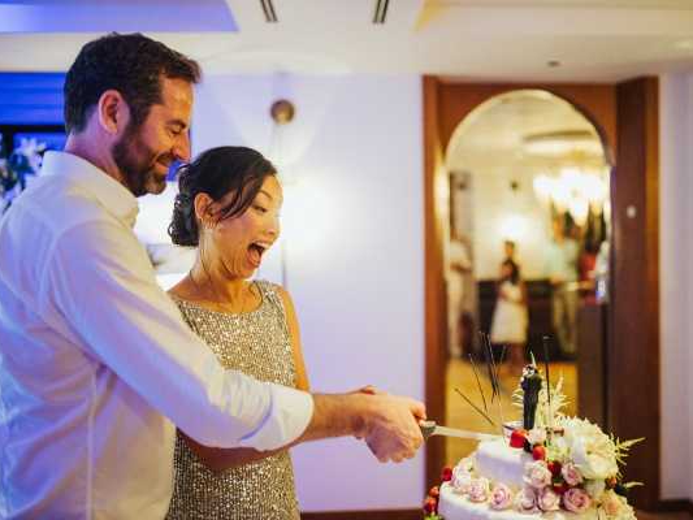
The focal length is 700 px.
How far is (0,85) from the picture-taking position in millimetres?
4170

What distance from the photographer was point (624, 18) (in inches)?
131

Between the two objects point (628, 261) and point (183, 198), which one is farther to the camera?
point (628, 261)

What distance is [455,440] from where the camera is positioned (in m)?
5.55

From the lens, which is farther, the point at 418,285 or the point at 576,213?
the point at 576,213

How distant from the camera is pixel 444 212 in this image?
4.37m

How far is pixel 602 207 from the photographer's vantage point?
8001 mm

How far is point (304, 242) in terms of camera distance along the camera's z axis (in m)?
4.12

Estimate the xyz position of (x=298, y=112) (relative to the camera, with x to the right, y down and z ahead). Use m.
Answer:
(-0.28, -0.86, 4.08)

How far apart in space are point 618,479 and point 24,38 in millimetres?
3238

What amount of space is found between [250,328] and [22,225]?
686 millimetres

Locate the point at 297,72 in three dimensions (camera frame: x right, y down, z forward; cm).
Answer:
(-28, -108, 403)

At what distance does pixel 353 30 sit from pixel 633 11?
1.37 m

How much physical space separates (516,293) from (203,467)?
7007mm

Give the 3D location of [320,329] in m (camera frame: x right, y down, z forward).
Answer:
(-0.15, 0.41, 4.13)

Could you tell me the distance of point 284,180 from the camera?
4.06 m

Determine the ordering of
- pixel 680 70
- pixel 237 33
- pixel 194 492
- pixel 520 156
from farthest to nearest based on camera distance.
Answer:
pixel 520 156 > pixel 680 70 > pixel 237 33 > pixel 194 492

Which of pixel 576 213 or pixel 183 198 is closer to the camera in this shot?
pixel 183 198

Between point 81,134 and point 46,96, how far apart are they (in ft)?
11.0

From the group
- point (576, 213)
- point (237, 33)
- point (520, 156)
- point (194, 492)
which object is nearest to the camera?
point (194, 492)

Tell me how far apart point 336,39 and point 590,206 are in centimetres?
589

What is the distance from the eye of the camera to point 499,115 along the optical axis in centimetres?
716

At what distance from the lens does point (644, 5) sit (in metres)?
3.34
